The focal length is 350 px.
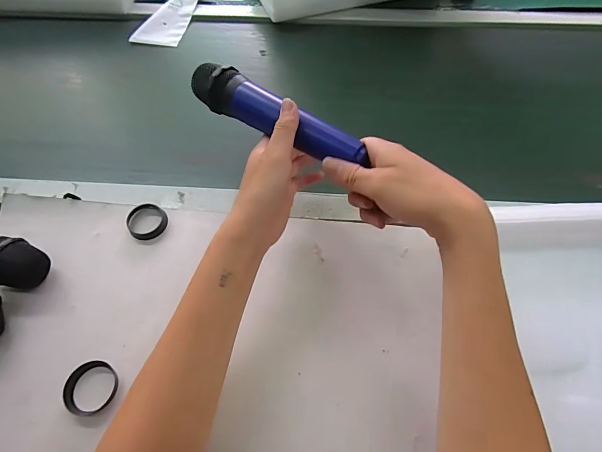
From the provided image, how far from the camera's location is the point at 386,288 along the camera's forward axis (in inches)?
14.57

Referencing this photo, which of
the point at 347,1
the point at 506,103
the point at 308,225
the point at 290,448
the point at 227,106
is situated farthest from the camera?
the point at 347,1

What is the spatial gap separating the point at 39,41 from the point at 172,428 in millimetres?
866

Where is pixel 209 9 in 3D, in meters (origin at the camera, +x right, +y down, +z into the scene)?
(-0.178, -0.422, 0.687)

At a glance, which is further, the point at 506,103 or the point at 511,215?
the point at 506,103

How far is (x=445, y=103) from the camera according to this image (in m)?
0.61

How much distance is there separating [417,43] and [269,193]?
0.51m

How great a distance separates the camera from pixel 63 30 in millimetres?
744

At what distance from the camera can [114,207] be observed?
1.383 feet

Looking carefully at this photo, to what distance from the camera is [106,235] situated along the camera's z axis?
400 millimetres

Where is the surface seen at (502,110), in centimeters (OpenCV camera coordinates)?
(32.8, -18.8, 57.4)

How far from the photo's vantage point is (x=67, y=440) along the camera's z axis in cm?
29.9

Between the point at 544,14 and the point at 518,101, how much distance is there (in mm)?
253

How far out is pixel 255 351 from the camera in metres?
0.32

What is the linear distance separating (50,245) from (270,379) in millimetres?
287

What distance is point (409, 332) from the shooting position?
34.2 centimetres

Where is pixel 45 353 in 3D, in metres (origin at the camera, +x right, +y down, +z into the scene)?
(-0.242, 0.121, 0.335)

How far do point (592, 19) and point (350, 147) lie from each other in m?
0.69

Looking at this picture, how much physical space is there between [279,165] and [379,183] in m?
0.09

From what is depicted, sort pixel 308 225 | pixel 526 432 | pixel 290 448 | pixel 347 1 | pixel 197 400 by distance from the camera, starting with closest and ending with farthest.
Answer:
1. pixel 526 432
2. pixel 197 400
3. pixel 290 448
4. pixel 308 225
5. pixel 347 1

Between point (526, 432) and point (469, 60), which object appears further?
point (469, 60)

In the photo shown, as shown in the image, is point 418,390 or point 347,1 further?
point 347,1

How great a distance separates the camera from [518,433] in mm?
223
